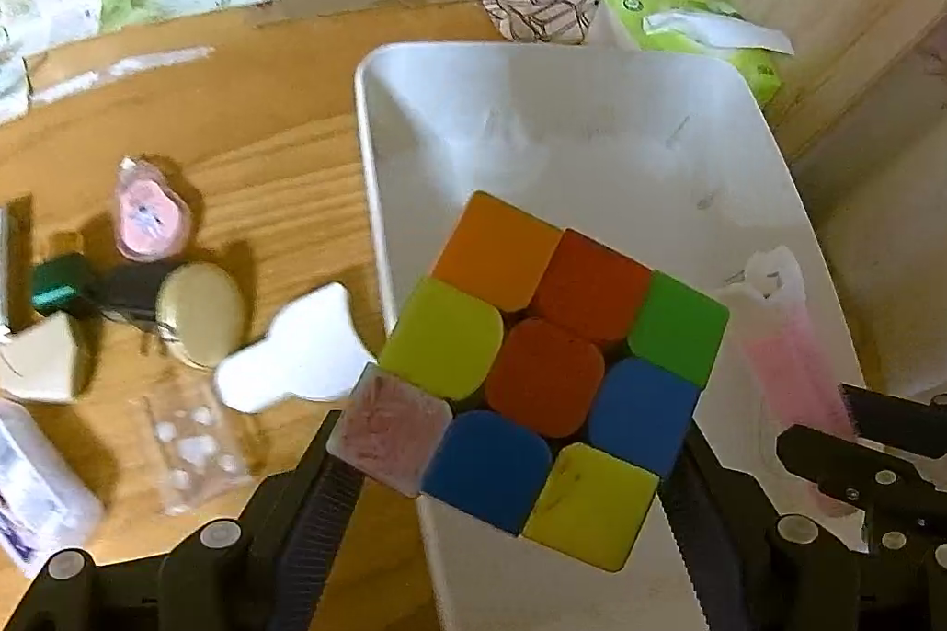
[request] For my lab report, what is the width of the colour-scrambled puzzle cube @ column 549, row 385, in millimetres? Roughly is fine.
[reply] approximately 54 mm
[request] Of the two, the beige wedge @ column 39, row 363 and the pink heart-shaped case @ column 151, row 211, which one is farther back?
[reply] the pink heart-shaped case
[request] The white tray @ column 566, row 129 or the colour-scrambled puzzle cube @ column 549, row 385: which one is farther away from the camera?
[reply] the white tray
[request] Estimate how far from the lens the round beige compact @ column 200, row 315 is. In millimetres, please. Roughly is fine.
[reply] approximately 251 mm
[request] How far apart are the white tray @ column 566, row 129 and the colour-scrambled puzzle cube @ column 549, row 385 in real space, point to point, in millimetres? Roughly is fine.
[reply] approximately 308 mm
